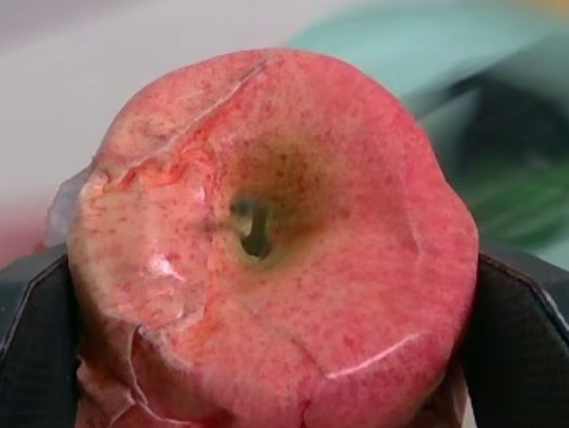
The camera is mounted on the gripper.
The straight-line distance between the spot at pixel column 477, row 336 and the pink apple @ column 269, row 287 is 29 millimetres.
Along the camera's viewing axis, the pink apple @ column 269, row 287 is 85 millimetres out.
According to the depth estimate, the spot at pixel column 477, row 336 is 89 millimetres from the camera.
